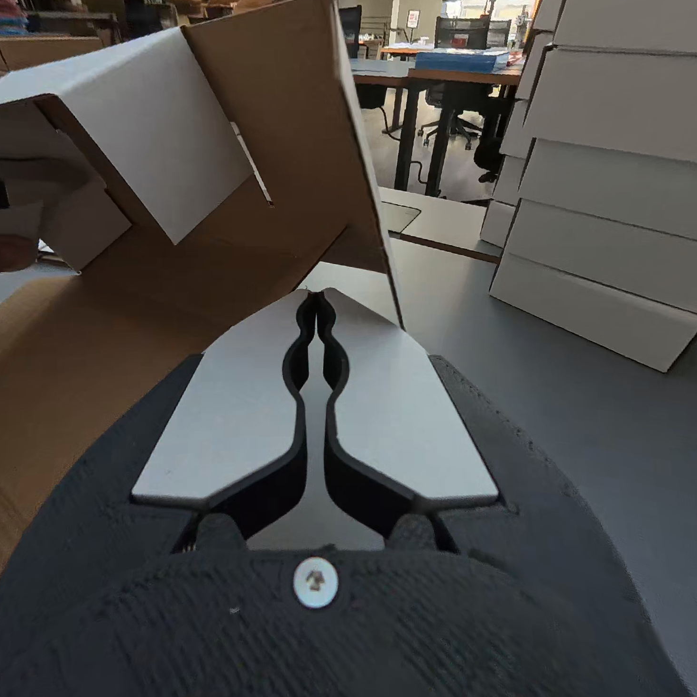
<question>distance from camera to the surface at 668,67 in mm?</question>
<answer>Approximately 219 mm.</answer>
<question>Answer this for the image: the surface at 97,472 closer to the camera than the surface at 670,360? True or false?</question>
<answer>True.</answer>
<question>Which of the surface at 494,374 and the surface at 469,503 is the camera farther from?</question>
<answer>The surface at 494,374.</answer>
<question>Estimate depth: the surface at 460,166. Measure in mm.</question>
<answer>Approximately 3175 mm.</answer>
